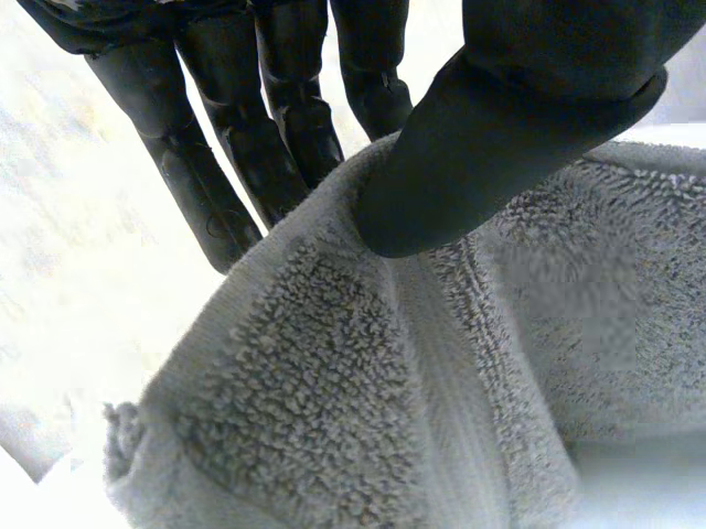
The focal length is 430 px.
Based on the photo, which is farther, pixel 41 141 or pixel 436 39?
pixel 436 39

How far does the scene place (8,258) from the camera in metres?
0.559

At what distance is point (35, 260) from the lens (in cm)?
57.1

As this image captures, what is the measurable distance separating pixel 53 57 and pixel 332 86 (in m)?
0.376

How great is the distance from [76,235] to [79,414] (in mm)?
264

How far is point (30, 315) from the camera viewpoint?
1.902ft

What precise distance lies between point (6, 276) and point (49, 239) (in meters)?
0.069

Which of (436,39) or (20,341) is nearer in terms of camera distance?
(20,341)

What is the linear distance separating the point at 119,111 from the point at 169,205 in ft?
0.451

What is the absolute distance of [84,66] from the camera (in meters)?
0.555

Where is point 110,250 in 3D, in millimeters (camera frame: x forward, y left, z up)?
(604, 341, 25)

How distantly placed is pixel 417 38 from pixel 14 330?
0.753 meters

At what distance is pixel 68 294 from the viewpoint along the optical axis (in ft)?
1.948

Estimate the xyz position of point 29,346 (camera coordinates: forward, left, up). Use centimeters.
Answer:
(58.6, 44.4, -10.7)

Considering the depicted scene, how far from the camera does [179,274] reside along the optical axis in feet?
2.121

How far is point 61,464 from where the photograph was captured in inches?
24.59

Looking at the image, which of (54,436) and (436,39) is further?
(436,39)

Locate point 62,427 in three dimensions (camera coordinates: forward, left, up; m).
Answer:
(0.620, 0.422, -0.230)

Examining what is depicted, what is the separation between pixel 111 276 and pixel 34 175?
0.519 feet

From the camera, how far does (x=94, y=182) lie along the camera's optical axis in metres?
0.582

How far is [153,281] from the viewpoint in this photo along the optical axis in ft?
2.080
